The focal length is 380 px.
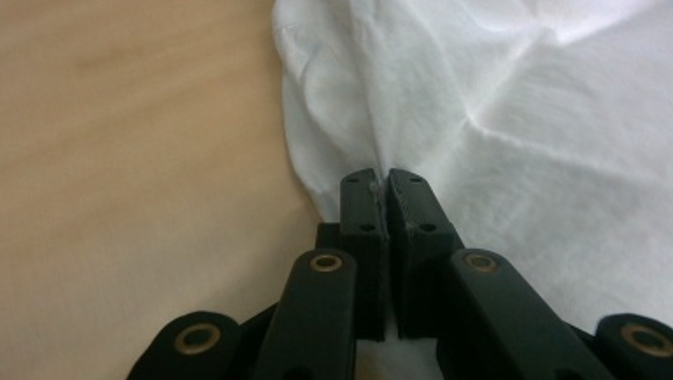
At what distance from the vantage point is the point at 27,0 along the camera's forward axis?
0.154 m

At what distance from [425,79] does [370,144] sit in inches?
1.30

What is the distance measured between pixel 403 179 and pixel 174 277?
0.228 feet

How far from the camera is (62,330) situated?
0.329ft

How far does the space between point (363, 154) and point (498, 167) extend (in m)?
0.042

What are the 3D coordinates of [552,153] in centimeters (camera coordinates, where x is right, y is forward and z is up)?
(6.7, 11.5, 1.1)

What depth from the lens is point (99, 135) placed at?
127mm

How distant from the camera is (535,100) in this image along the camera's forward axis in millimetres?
133

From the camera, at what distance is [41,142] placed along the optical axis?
12.5cm

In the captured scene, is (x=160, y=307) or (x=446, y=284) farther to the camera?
(x=160, y=307)

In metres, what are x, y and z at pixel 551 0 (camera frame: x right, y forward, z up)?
(0.092, 0.160, 0.082)

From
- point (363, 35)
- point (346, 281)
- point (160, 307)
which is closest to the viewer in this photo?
point (346, 281)

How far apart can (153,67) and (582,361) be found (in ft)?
0.498

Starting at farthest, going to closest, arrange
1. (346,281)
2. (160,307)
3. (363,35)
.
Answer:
(363,35) > (160,307) > (346,281)

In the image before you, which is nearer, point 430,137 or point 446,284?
point 446,284

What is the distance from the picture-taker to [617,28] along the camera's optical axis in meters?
0.162

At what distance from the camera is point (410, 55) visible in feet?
0.435

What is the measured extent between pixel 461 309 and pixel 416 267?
1.3 cm

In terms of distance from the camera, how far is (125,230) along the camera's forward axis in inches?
4.46

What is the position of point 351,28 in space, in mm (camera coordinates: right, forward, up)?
(6, 141, 60)

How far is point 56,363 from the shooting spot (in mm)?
97

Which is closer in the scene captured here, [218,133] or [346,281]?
[346,281]

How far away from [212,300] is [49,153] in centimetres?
7.4
